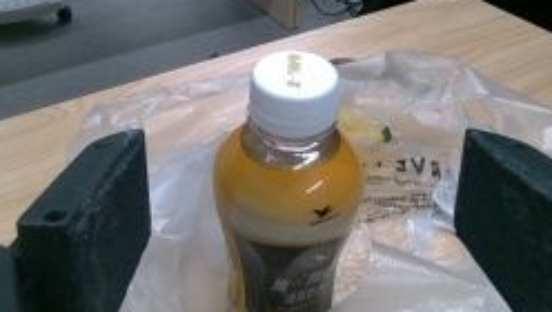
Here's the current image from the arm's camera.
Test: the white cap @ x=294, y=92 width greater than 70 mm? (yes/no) no
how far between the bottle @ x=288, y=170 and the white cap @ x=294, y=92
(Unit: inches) 1.1 in
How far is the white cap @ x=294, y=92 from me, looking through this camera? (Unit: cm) 15.3 cm
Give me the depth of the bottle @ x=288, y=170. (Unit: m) 0.165 m
